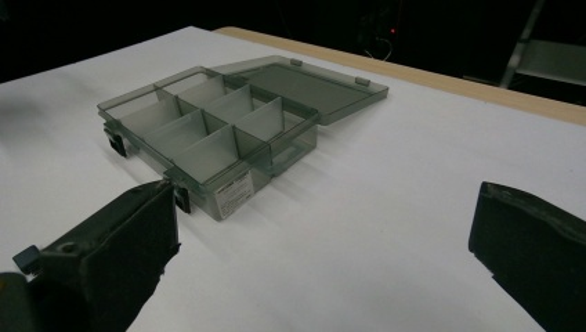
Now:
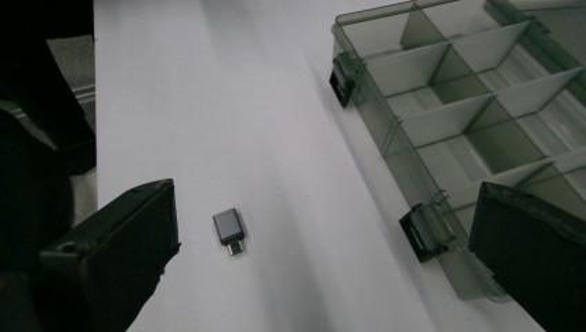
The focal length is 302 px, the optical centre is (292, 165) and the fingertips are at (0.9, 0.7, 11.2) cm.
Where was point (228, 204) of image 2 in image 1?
[28, 245]
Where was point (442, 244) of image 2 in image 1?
[183, 193]
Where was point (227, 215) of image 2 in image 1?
[27, 251]
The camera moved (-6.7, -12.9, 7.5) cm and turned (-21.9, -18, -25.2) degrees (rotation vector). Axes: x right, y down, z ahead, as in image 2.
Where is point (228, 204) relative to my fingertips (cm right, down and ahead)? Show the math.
Same point in image 1: (28, 245)
Lens distortion: small
Without the rotation = (28, 245) rotated by (21.9, 18, 25.2) degrees = (171, 43)
Disparity in y = 43 - 204 = -161 px
Pixels from centre = 43 - 165 = -122 px
Depth = (focal length * move down - pixels from centre * move ahead) / disparity = (302 * (-12.9) - (-122) * 7.5) / (-161) = (-3895.8 - (-915)) / (-161) = -2980.8 / (-161) = 18.5 cm
Right of the camera = (x - centre x) * depth / focal length = (228 - 292) * 18.5 / 302 = -3.9 cm
Down from the camera = (y - centre y) * depth / focal length = (204 - 165) * 18.5 / 302 = 2.4 cm
From the fingertips = (right, down, depth) - fingertips = (-3.9, 2.4, 18.5) - (0.9, 0.7, 11.2) = (-4.8, 1.7, 7.3) cm
Between the fingers? no
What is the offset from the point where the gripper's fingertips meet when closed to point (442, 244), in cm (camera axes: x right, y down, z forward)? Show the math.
Same point in image 1: (183, 193)
Lens distortion: small
Without the rotation = (183, 193) rotated by (21.9, 18, 25.2) degrees = (301, 50)
Disparity in y = 50 - 244 = -194 px
Pixels from centre = 50 - 165 = -115 px
Depth = (focal length * move down - pixels from centre * move ahead) / disparity = (302 * (-12.9) - (-115) * 7.5) / (-194) = (-3895.8 - (-862.5)) / (-194) = -3033.3 / (-194) = 15.6 cm
Right of the camera = (x - centre x) * depth / focal length = (442 - 292) * 15.6 / 302 = 7.7 cm
Down from the camera = (y - centre y) * depth / focal length = (244 - 165) * 15.6 / 302 = 4.1 cm
From the fingertips = (right, down, depth) - fingertips = (7.7, 4.1, 15.6) - (0.9, 0.7, 11.2) = (6.8, 3.4, 4.4) cm
Between the fingers? no
